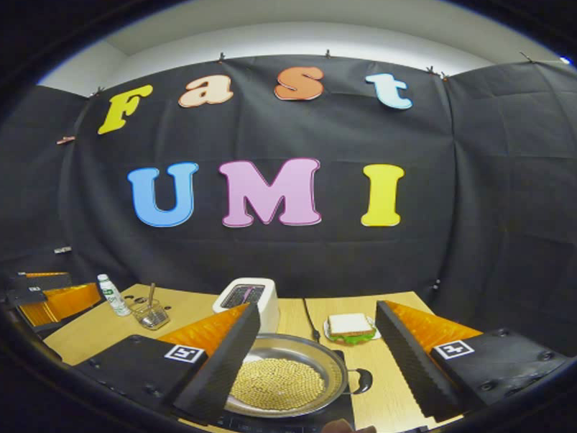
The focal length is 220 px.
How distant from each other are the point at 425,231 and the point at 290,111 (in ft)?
2.429

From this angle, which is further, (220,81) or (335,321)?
(220,81)

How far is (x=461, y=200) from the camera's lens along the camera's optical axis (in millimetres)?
672

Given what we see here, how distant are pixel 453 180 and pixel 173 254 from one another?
48.23 inches

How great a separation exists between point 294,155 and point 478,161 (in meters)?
0.733

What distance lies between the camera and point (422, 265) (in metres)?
0.773

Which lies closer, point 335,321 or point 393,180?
point 335,321

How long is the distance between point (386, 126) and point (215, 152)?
639 millimetres

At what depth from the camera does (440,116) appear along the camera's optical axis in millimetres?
650

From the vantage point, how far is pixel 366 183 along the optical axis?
725mm

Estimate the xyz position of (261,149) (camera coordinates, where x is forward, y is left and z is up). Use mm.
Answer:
(726, 98, 267)

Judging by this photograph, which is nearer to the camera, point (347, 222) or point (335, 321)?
point (335, 321)

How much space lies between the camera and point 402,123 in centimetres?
67.5

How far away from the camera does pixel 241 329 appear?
0.334 feet

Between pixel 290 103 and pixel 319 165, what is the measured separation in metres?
0.294

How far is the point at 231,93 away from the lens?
697 mm

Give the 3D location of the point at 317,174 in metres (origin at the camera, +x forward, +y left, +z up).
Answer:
(0.728, -0.095, 0.163)

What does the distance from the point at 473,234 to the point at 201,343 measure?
0.946m

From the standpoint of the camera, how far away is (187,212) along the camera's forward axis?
78.8 cm

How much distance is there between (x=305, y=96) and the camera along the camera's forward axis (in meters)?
0.685

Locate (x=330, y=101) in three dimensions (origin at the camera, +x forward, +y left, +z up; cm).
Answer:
(68.1, -13.6, 48.5)
